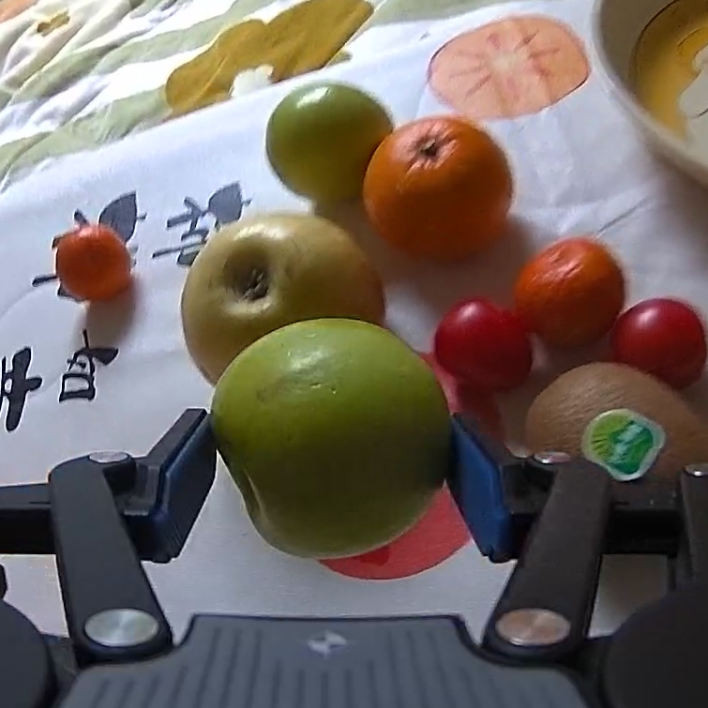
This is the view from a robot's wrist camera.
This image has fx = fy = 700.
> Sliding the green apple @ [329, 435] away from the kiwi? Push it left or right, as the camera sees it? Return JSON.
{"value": "left"}
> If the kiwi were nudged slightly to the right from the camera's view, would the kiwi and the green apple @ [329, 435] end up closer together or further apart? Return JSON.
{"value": "further apart"}
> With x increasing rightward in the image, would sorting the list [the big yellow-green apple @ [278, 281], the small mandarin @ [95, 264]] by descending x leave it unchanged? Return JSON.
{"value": "yes"}
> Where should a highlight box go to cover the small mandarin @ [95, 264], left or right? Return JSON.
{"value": "left"}
